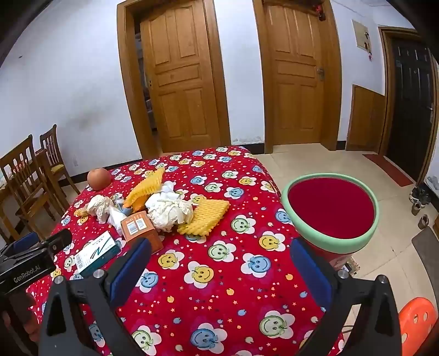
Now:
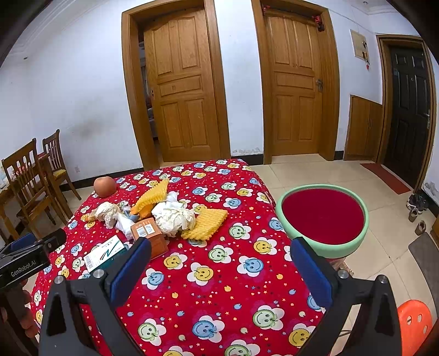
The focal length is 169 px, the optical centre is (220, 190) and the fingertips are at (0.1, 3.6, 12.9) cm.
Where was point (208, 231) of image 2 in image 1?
[208, 225]
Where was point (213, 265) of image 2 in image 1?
[213, 264]
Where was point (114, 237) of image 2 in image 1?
[106, 232]
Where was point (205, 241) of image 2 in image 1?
[204, 236]
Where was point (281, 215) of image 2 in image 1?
[288, 205]
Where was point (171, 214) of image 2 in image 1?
[165, 207]
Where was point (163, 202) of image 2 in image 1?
[157, 193]
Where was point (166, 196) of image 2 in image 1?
[160, 187]
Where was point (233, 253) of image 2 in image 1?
[235, 250]
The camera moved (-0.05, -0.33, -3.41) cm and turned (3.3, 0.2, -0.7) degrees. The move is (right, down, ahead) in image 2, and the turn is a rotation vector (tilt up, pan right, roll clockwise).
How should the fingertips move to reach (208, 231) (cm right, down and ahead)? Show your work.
Match in image 1: (208, 225)
Lens distortion: small
Corrected for the turn = (208, 225) rotated by (-3.3, -0.2, 0.7) degrees = (207, 235)
Shift in y = 235 - 231 = 4 px, too small to triangulate
Depth by eye ~ 26.5 cm
Right of the camera ~ -1.8 cm
Down from the camera ~ 6.6 cm
Offset = (right, down, depth) - fingertips = (-1.8, 6.6, 26.5) - (0.1, 3.6, 12.9) = (-1.9, 3.0, 13.6) cm
Between the fingers? no
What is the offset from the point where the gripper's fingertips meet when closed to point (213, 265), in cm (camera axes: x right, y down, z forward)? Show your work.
Match in image 1: (213, 264)
Lens distortion: too large to triangulate
Depth by eye ~ 23.4 cm
Right of the camera ~ -1.0 cm
Down from the camera ~ 11.2 cm
Offset = (right, down, depth) - fingertips = (-1.0, 11.2, 23.4) - (0.1, 3.6, 12.9) = (-1.1, 7.6, 10.5) cm
Between the fingers? no
